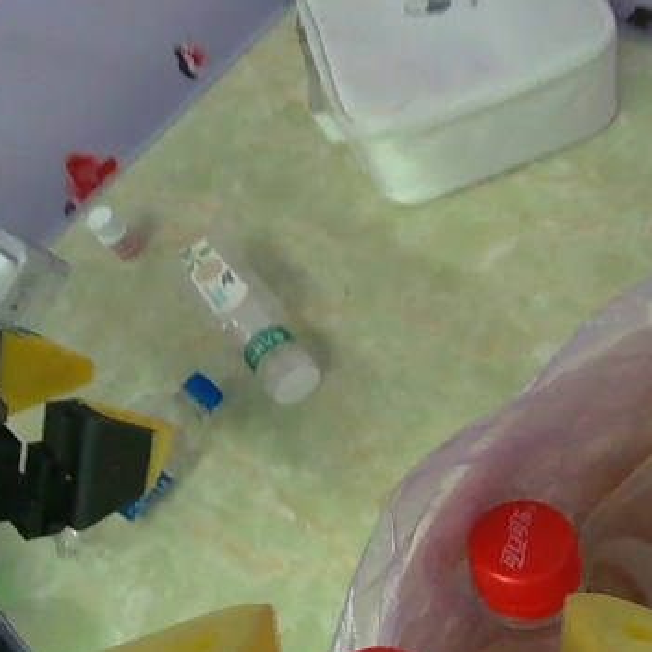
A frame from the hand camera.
Is this statement false or true: the white cap at pixel (102, 222) is not to the left of the bottle at pixel (242, 303)?
[a] true
[b] false
b
Looking from the camera, on which side of the bottle at pixel (242, 303) would you find the white cap at pixel (102, 222), left or right?
[a] left
[b] right
a
